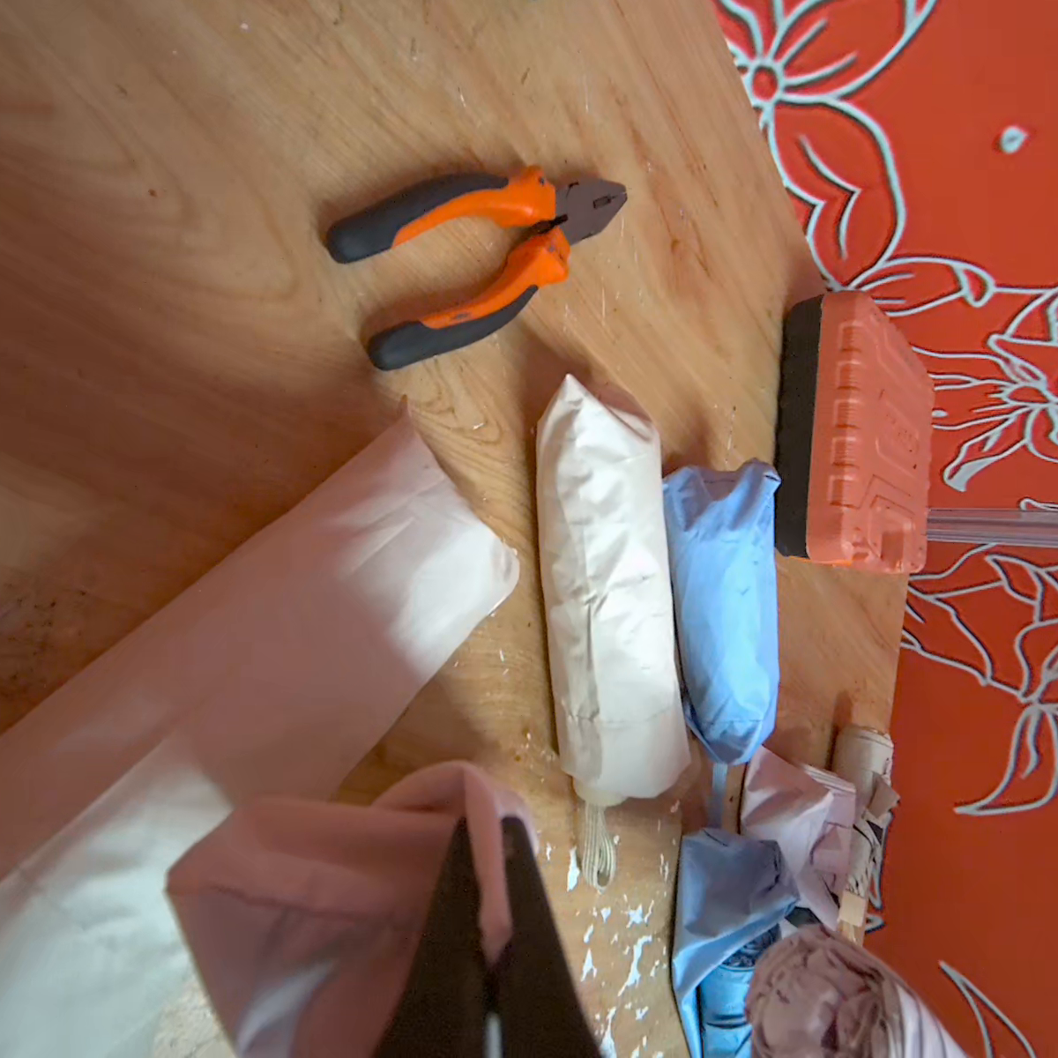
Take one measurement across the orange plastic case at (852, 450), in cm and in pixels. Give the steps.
True size ≈ 18.6 cm
Edge pixels: (847, 566), (861, 294)
Size in pixels = sqrt((861 - 847)^2 + (566 - 294)^2) = 272 px
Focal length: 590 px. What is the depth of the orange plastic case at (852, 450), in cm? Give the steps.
Depth = focal length * true size / size in pixels = 590 * 18.6 / 272 = 40.3 cm
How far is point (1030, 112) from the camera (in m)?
0.403
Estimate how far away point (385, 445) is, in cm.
17.5
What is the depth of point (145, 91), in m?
0.158
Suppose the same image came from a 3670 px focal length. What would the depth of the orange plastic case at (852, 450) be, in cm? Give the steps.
Depth = focal length * true size / size in pixels = 3670 * 18.6 / 272 = 251.0 cm
